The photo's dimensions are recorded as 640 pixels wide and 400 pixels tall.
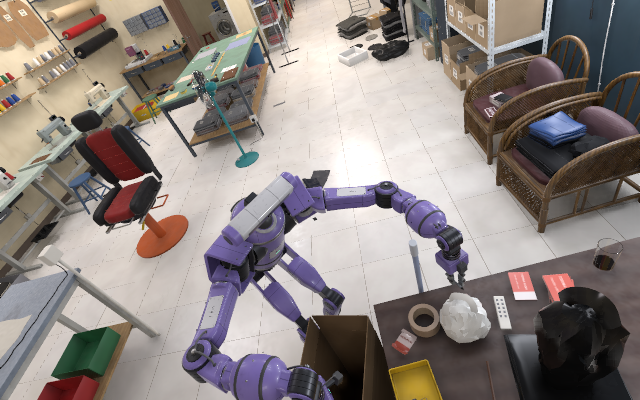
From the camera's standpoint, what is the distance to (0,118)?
4.466 m

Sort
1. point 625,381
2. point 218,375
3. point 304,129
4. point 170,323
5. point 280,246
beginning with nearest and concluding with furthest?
point 218,375 → point 625,381 → point 280,246 → point 170,323 → point 304,129

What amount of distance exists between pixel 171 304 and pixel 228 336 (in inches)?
28.85

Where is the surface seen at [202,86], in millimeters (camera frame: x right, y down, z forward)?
(-1283, -1240, 3616)

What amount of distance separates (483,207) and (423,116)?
5.015 ft

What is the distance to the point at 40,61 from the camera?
5.186 metres

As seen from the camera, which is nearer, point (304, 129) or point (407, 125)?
point (407, 125)

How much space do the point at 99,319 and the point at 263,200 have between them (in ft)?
8.921

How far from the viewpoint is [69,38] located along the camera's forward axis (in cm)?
576.7

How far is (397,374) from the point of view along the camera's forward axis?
116.9 cm

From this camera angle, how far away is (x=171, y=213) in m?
3.874

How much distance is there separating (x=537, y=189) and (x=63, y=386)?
3.329 m

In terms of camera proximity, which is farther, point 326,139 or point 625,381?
point 326,139

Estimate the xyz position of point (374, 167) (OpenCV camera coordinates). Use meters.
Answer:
(0.542, -0.323, 3.291)

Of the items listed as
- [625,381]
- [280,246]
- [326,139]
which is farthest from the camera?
[326,139]

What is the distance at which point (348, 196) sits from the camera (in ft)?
4.515

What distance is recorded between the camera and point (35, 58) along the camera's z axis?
5211 mm

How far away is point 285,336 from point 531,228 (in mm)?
1830

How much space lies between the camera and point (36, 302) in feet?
6.499

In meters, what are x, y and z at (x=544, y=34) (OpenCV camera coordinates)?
(1.894, -1.396, 2.793)

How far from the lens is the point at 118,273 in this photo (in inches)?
132.17

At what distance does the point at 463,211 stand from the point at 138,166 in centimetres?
298.0

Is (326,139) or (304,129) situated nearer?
(326,139)
